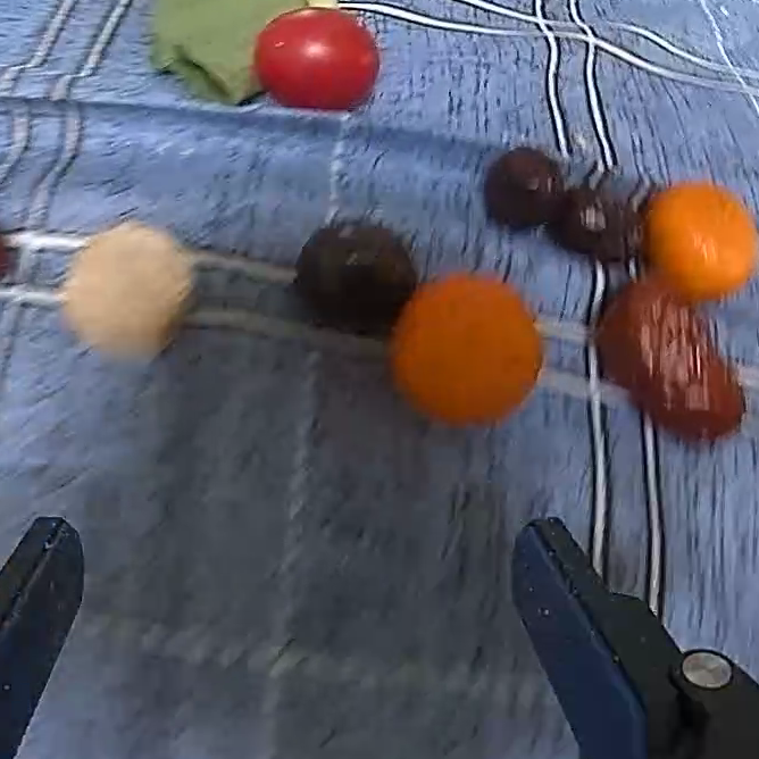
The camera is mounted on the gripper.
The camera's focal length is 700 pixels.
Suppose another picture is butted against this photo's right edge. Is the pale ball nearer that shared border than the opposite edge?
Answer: No
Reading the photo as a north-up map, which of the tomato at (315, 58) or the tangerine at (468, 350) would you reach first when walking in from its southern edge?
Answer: The tangerine
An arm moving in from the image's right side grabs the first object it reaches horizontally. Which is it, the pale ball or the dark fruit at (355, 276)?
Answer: The dark fruit
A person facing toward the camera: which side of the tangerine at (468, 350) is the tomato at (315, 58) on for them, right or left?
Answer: Right
